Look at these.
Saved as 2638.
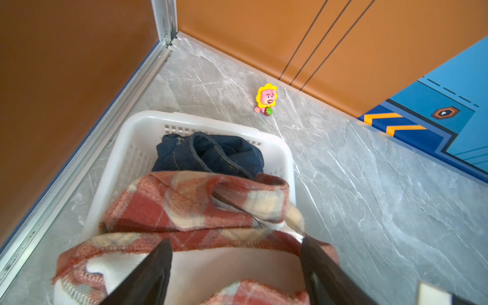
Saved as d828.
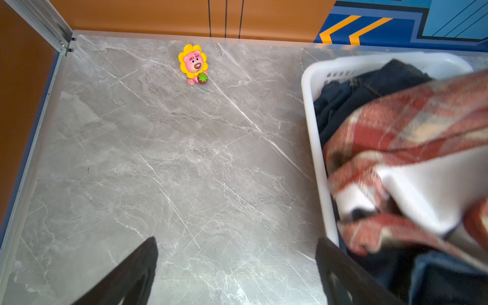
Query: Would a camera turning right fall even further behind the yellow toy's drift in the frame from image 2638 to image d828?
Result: Yes.
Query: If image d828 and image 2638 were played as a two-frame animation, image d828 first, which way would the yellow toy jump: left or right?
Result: Right.
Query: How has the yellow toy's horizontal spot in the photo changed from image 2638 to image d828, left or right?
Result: Left.
